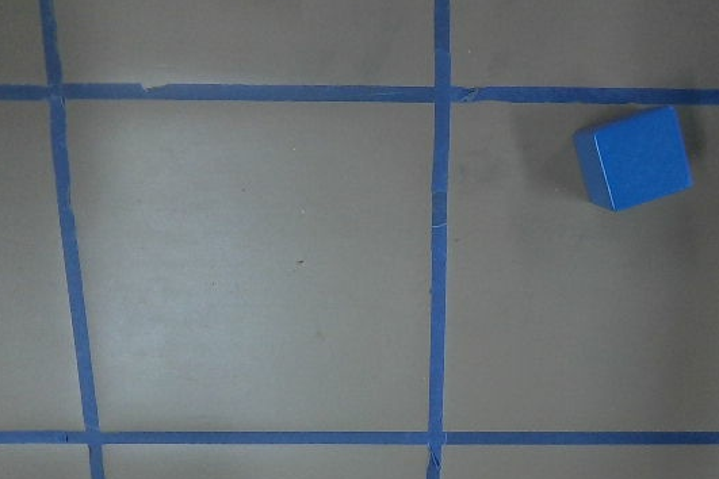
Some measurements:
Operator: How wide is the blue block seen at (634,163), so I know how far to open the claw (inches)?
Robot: Around 2.4 in, I'd say.
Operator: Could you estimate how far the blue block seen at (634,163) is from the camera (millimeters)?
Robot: The depth is 365 mm.
